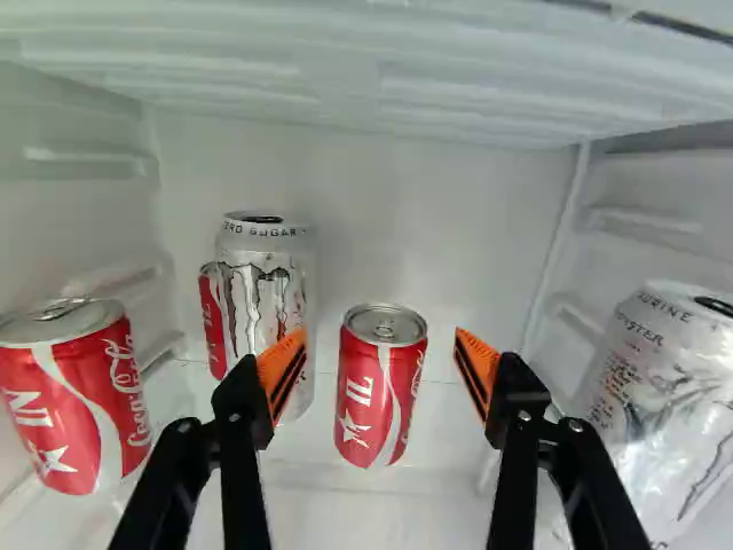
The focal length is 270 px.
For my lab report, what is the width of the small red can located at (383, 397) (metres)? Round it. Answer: 0.05
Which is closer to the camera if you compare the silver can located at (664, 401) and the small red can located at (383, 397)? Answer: silver can
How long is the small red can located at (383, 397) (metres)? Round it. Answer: 0.10
